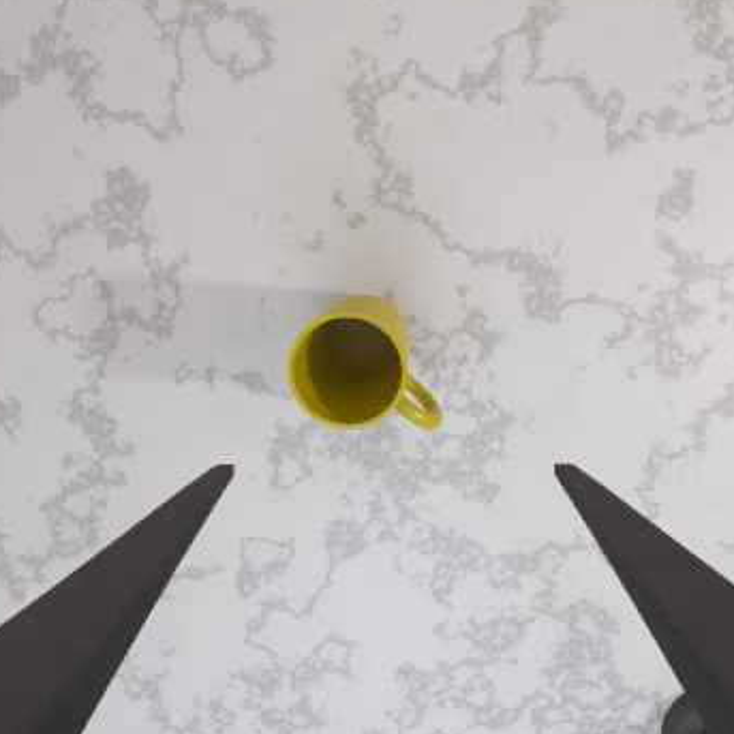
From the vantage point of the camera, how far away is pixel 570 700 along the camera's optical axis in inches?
18.66

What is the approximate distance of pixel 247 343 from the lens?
1.422 ft

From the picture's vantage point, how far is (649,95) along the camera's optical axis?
373 mm

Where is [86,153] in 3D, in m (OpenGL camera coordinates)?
(-0.201, 0.155, -0.414)

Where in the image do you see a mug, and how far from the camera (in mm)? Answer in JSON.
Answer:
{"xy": [358, 367], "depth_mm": 426}

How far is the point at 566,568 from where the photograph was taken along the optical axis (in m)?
0.450

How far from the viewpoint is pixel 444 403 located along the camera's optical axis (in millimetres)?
431

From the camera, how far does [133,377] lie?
447 mm

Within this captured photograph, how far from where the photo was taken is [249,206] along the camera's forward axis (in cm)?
41.2

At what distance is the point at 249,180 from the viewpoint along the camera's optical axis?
408 mm
